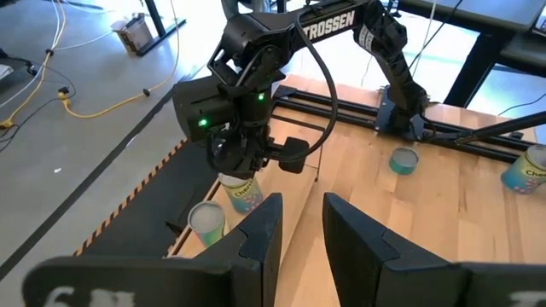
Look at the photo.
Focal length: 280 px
Prompt: What's the spatial distance between the point at column 145, row 44 and the point at column 34, row 127 in meters?
Response: about 1.29 m

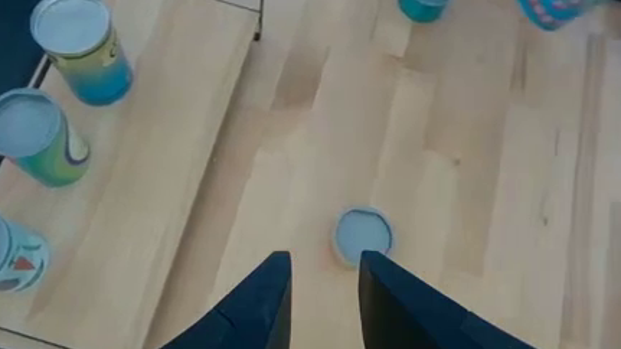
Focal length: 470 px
Prompt: What's the spatial distance between the point at column 546, row 343 and the point at column 574, row 103 in meters?
Response: about 0.31 m

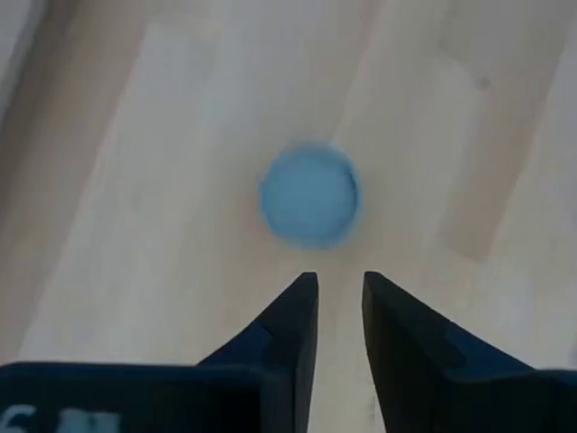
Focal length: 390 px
Prompt: What's the spatial distance between the point at column 428, row 387 and the point at column 132, row 123 in meters?
Response: about 0.25 m

